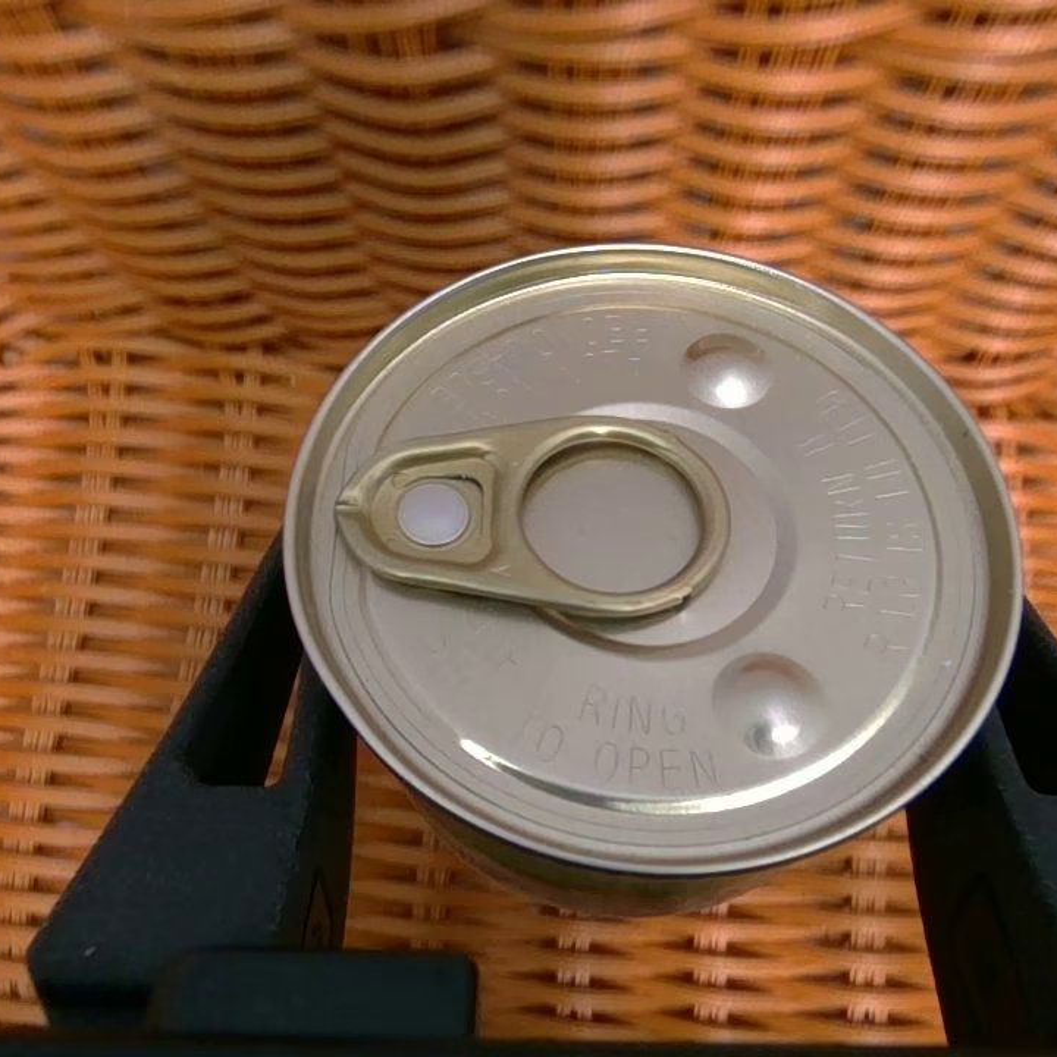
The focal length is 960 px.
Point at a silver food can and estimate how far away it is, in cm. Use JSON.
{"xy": [656, 577], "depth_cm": 8.7}
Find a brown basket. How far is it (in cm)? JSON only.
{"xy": [3, 240], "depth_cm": 15.9}
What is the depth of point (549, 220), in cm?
14.2
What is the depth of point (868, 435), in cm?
9.4
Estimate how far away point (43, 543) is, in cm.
17.2
